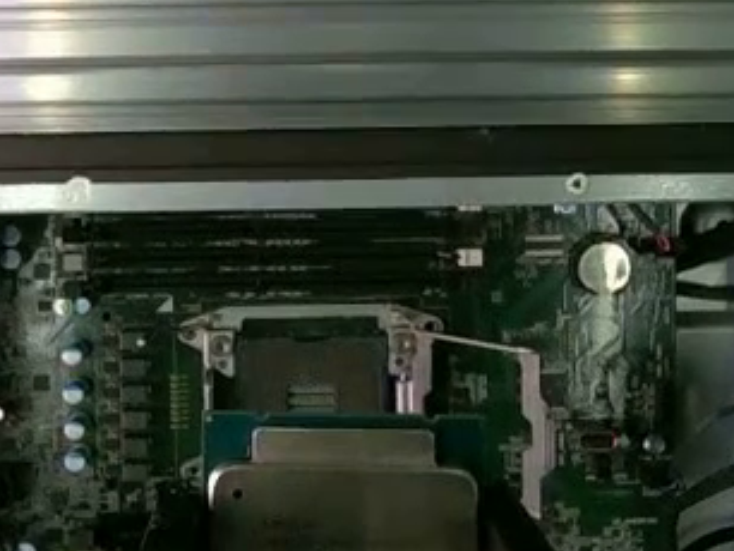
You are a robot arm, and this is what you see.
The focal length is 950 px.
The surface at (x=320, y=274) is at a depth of 370 millimeters.
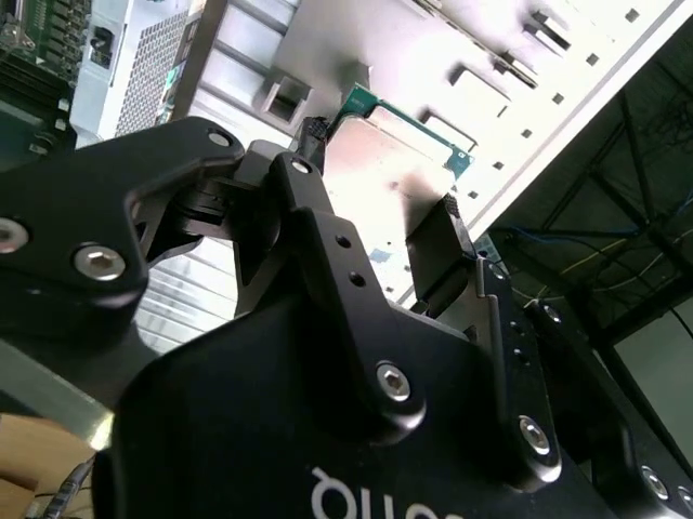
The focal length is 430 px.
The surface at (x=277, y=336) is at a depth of 75 millimeters.
